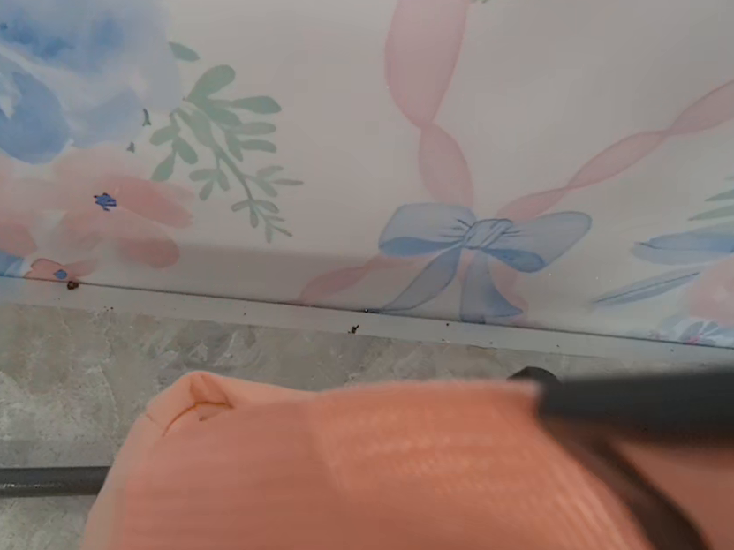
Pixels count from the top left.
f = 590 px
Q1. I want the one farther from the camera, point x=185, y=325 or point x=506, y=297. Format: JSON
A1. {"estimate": "point x=506, y=297"}

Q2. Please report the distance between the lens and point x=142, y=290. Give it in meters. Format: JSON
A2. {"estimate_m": 0.366}

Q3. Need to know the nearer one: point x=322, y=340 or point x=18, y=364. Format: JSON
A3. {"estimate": "point x=18, y=364"}

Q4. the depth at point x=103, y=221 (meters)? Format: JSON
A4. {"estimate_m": 0.320}

